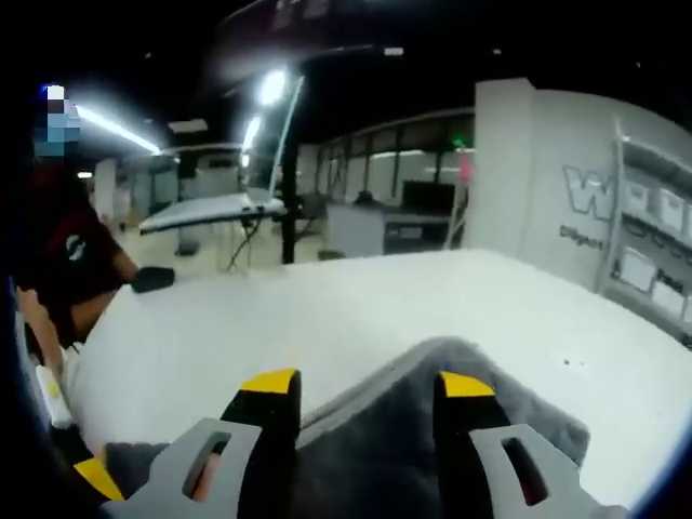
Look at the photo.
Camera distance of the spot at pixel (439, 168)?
10.8 feet
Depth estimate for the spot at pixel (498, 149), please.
6.2 feet
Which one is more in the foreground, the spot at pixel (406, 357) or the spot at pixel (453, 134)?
the spot at pixel (406, 357)
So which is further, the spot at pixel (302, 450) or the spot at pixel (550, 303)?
the spot at pixel (550, 303)
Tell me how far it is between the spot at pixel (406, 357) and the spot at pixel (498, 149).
8.5 feet
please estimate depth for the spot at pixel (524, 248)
6.3 feet
